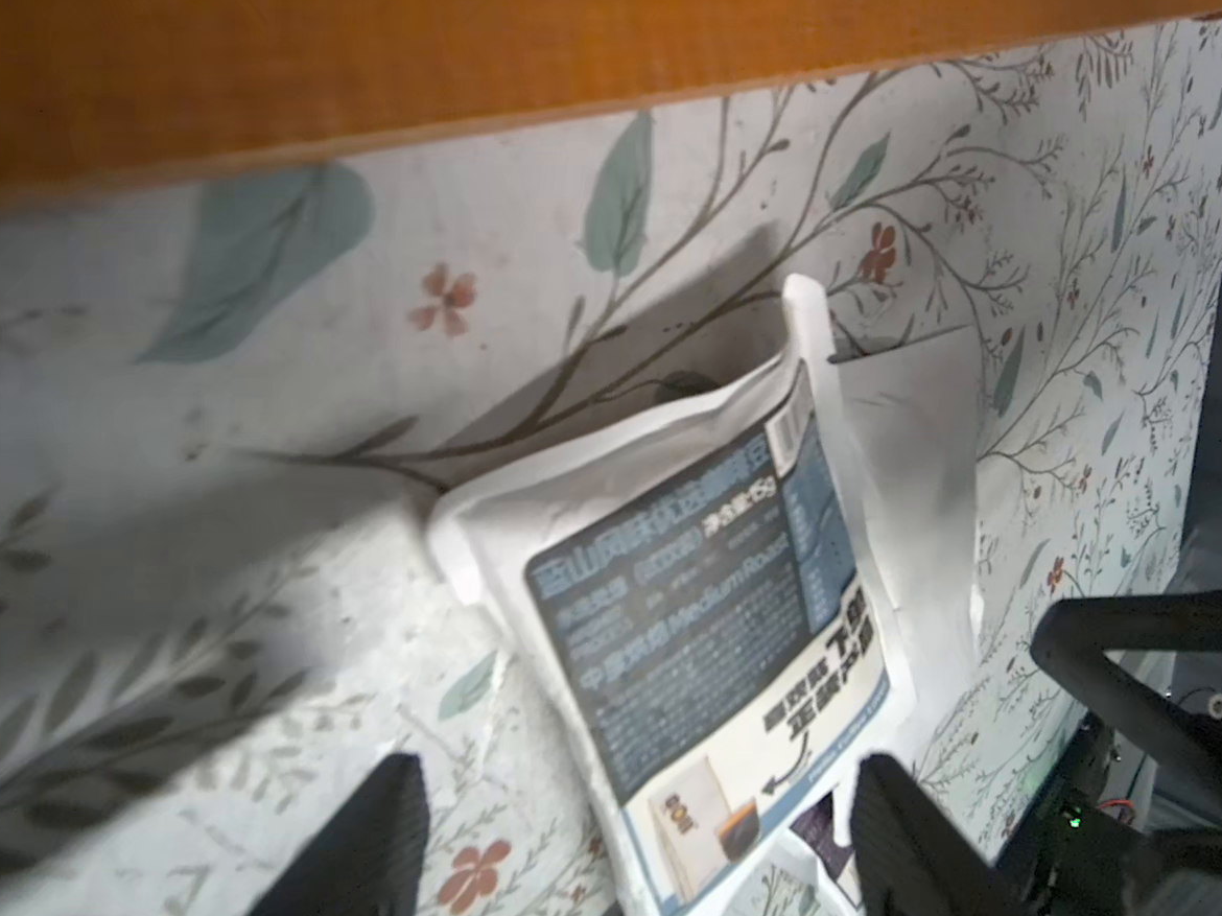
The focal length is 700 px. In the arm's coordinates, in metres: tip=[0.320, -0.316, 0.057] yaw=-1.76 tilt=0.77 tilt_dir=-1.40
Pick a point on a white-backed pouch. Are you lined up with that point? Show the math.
White-backed pouch: pixel (667, 562)
Where the gripper would land if lowered vertically: (479, 653)
Error right in the image: about 0.030 m
Error up in the image: about 0.014 m
Image right, in the arm's axes = (cos(yaw), sin(yaw)) = (cos(-1.76), sin(-1.76)) = (-0.188, -0.982)
Image up, in the arm's axes = (-sin(yaw), cos(yaw)) = (0.982, -0.188)
Move = error right * image right + error up * image up = 0.030 * (-0.188, -0.982) + 0.014 * (0.982, -0.188) = (0.008, -0.032) m
Target = tip + move = (0.320, -0.316) + (0.008, -0.032) = (0.328, -0.348) m
Distance to move = sqrt(0.008^2 + (-0.032)^2) = 0.033 m
Lined up (within 0.02 m)? 0.033 >= 0.02, so no
